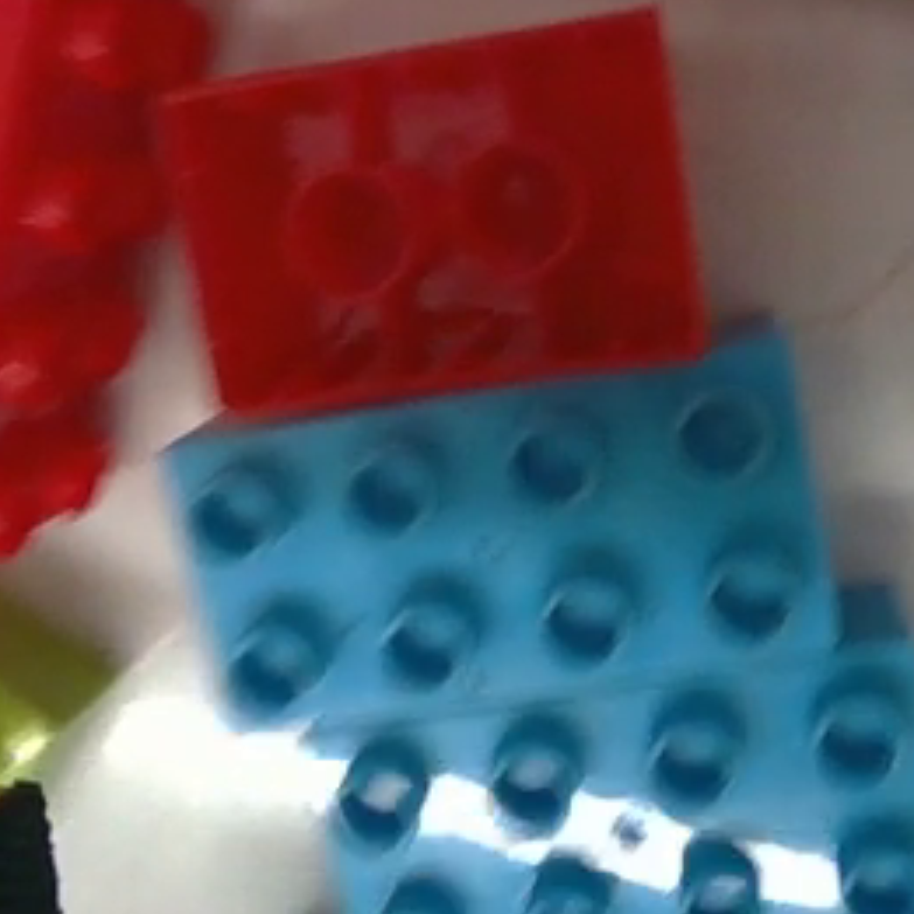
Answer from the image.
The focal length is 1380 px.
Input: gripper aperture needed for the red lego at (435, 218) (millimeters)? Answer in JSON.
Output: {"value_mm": 31}
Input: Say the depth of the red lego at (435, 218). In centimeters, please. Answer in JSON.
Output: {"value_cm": 12.9}
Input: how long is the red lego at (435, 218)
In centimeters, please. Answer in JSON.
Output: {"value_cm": 4.7}
